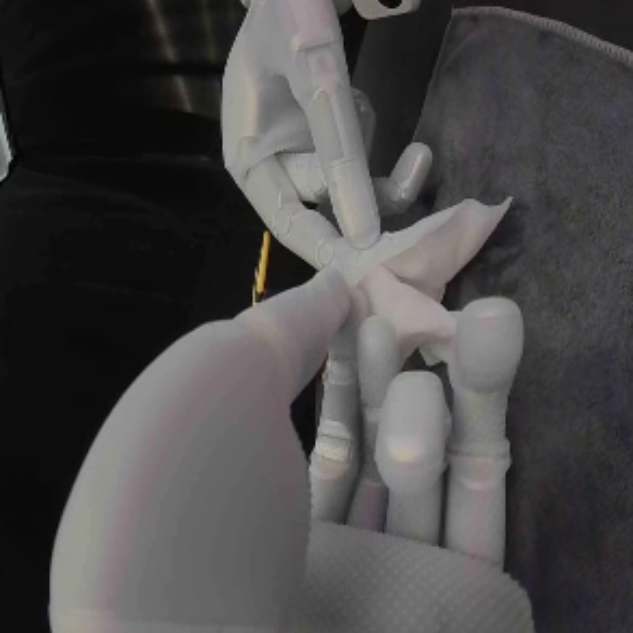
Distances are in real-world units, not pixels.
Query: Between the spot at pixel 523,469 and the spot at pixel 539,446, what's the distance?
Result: 0.011 metres
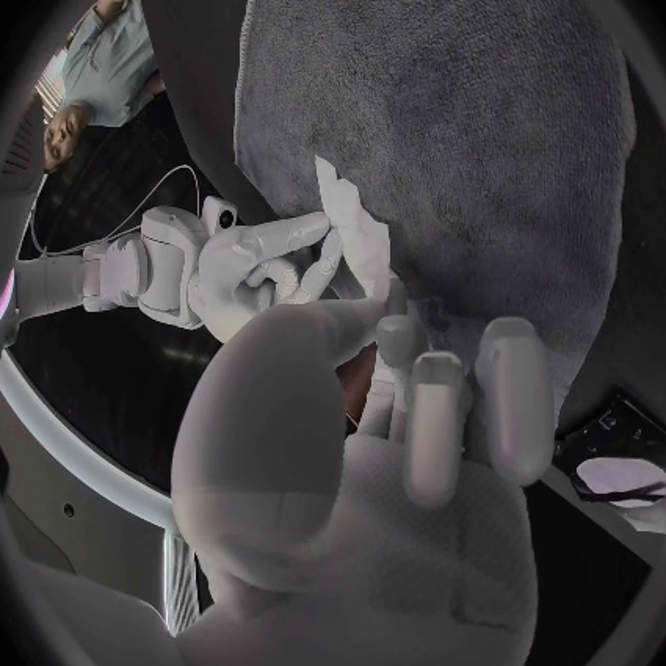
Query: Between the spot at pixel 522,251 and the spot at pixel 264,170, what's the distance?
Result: 0.226 metres
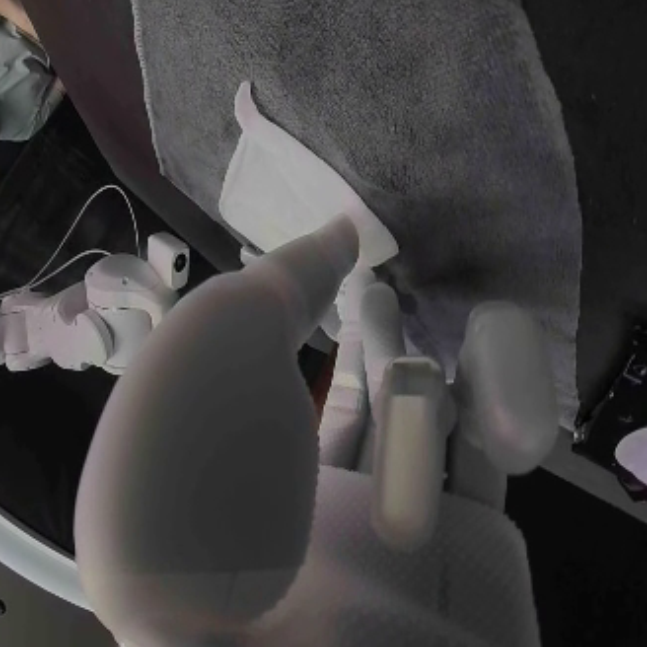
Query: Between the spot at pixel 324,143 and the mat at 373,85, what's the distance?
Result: 0.036 metres
